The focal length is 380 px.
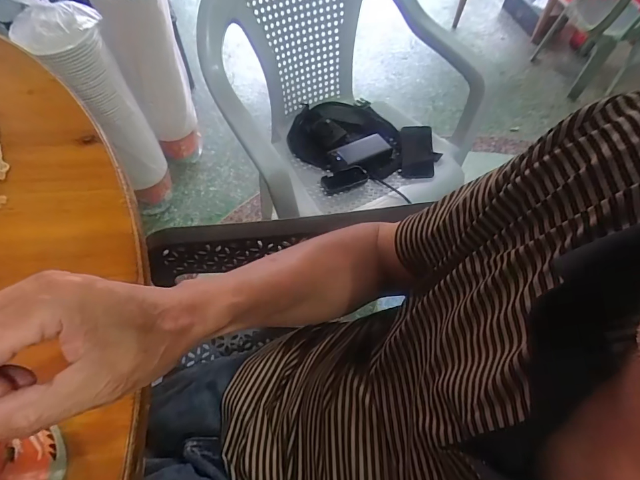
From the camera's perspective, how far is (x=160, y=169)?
115.5 cm

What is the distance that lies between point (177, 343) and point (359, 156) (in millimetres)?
772

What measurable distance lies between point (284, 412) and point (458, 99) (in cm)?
163.7

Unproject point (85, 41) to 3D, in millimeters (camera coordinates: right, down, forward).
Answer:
(-482, -407, 779)

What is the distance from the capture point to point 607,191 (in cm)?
21.1

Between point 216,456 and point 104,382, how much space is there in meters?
0.274

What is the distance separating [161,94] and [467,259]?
113.0 centimetres

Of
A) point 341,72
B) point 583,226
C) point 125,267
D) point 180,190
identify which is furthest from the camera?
point 180,190

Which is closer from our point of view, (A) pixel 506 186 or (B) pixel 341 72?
(A) pixel 506 186

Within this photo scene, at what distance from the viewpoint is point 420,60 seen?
179.6 cm

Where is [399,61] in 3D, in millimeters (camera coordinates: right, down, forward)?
(373, -841, 1784)

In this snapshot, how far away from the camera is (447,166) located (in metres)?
0.894

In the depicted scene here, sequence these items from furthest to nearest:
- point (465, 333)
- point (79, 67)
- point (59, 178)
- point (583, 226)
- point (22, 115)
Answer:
1. point (79, 67)
2. point (22, 115)
3. point (59, 178)
4. point (465, 333)
5. point (583, 226)

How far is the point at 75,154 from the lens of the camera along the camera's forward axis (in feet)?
1.428

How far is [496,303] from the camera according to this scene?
0.245 meters

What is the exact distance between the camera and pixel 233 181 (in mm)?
1365

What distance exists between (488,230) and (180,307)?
218mm

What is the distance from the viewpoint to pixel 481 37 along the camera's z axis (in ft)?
6.312

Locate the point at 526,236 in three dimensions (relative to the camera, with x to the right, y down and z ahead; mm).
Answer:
(136, -2, 249)

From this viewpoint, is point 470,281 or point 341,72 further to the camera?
point 341,72

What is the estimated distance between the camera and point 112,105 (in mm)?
913

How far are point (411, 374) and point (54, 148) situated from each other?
1.507 ft

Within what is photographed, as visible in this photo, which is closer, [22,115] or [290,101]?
[22,115]
